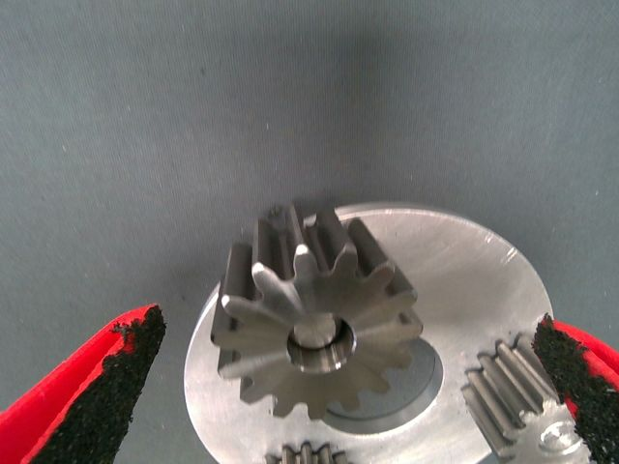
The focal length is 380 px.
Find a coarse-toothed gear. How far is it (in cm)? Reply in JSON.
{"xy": [314, 316], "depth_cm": 8.4}
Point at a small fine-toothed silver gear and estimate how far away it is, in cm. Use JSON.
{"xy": [523, 420], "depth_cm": 11.6}
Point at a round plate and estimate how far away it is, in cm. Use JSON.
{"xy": [482, 294], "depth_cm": 12.4}
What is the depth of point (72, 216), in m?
0.11
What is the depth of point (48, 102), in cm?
9.9
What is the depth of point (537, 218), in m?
0.13
